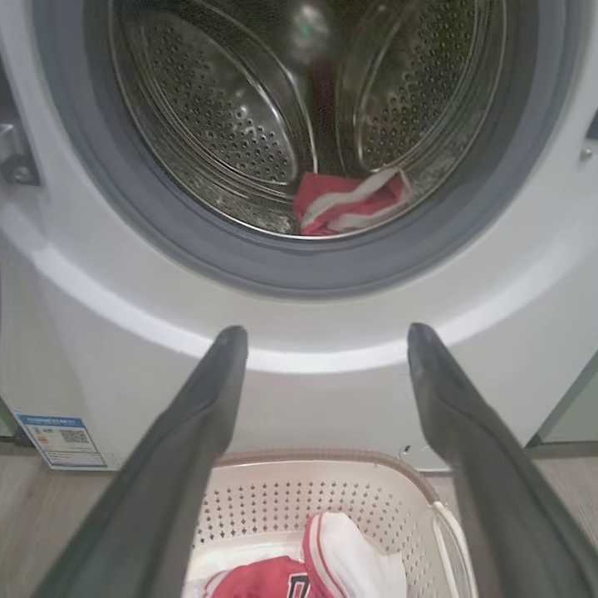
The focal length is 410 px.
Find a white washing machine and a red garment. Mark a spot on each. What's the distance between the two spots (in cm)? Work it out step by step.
White washing machine: at (556, 113), depth ≈ 27.8 cm
Red garment: at (275, 578), depth ≈ 38.5 cm
Difference across the image ≈ 44.7 cm
Depth difference = 38.5 - 27.8 = 10.7 cm
Total distance = sqrt(difference across the image^2 + depth difference^2) = sqrt(44.7^2 + 10.7^2) = 46.0 cm
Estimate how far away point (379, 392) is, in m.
0.436
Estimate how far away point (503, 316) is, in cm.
37.5
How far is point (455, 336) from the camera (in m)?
0.393
